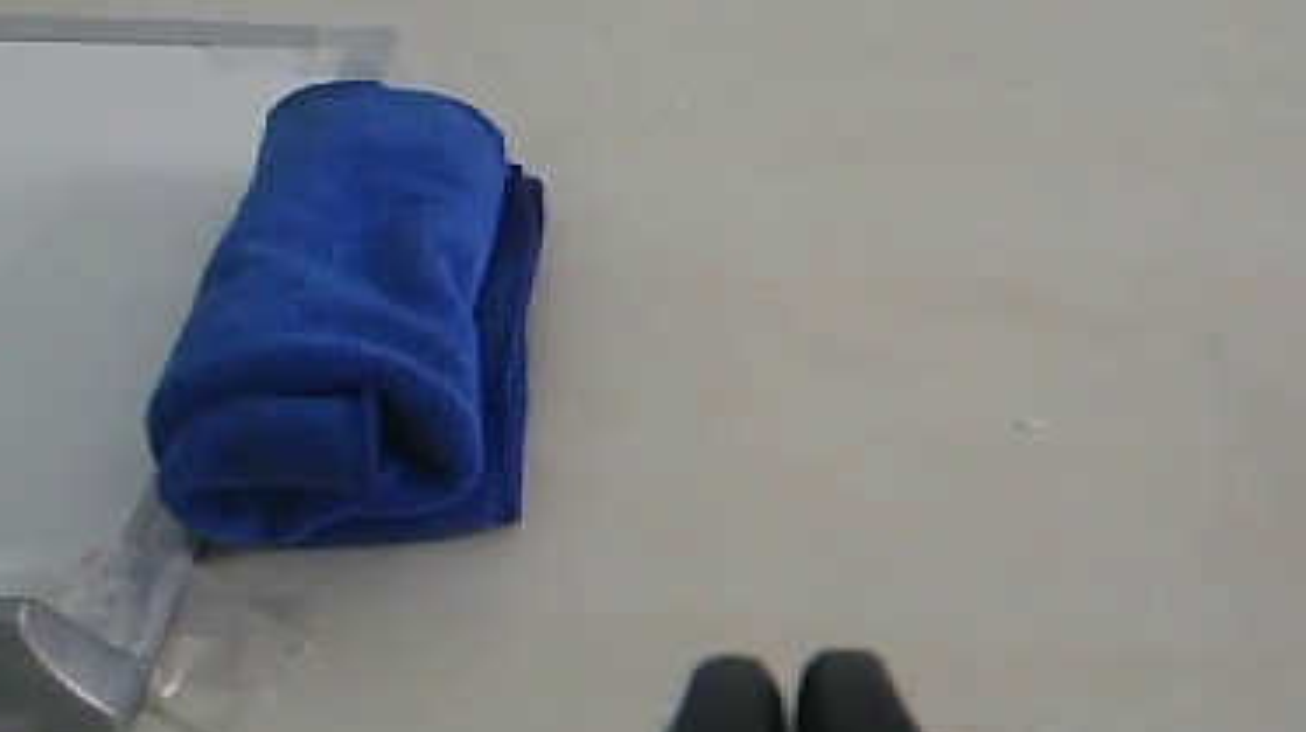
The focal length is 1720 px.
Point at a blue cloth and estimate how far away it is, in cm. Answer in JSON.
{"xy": [337, 404], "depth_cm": 36.6}
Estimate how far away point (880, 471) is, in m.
0.413
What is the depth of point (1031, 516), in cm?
40.2
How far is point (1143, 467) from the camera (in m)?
0.417
